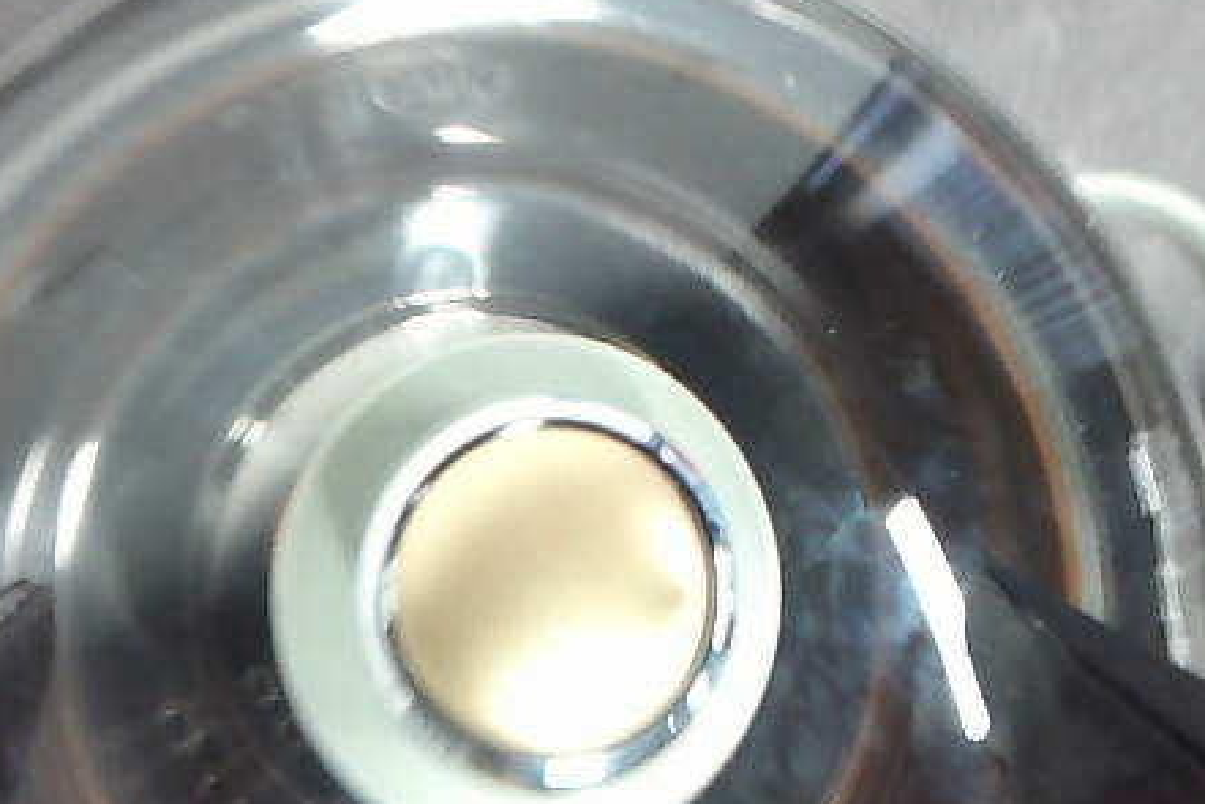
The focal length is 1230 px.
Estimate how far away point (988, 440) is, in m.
0.25
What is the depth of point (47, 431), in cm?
23.9
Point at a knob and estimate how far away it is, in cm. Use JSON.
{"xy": [535, 581], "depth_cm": 14.8}
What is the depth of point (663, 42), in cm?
23.4
